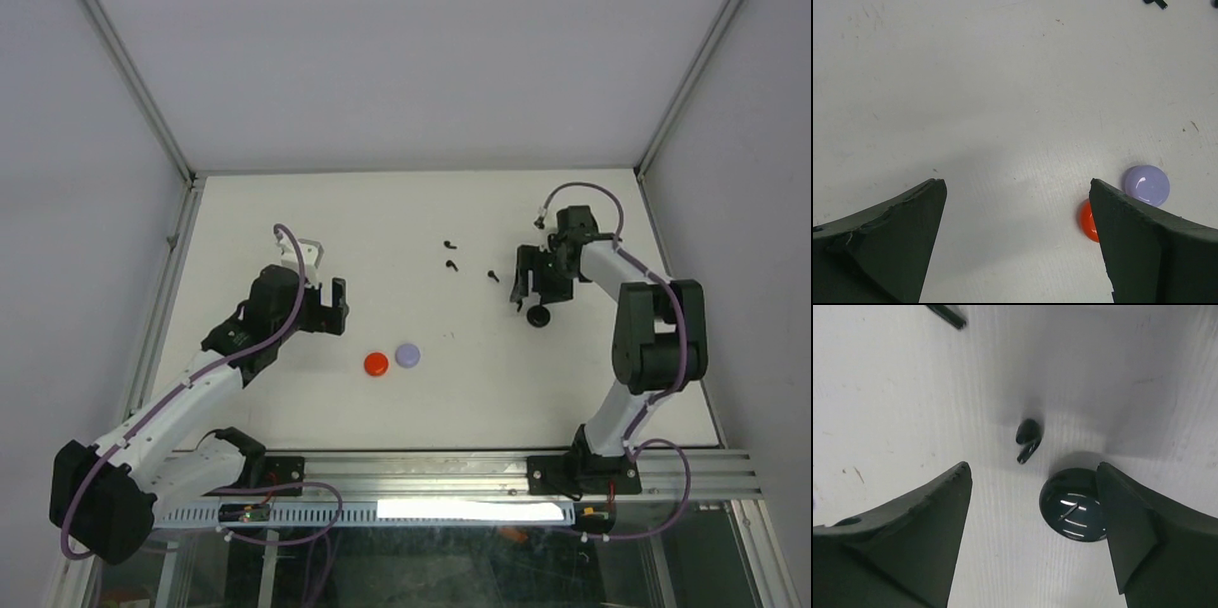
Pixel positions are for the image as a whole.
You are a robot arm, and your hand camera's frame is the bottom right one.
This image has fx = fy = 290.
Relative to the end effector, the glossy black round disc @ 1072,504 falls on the right.
